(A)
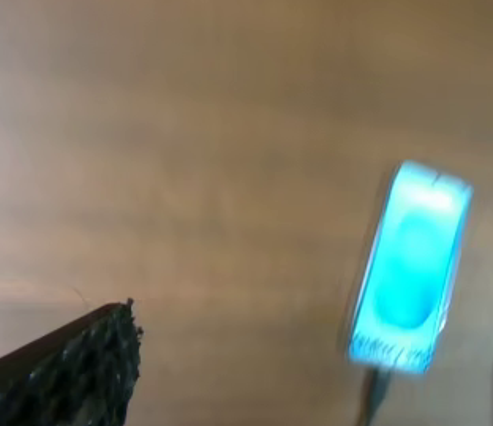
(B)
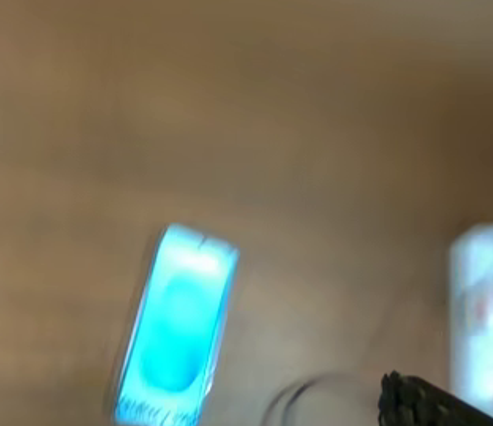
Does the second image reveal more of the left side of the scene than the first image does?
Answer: No.
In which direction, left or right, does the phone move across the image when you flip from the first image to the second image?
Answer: Left.
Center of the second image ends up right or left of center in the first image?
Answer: Right.
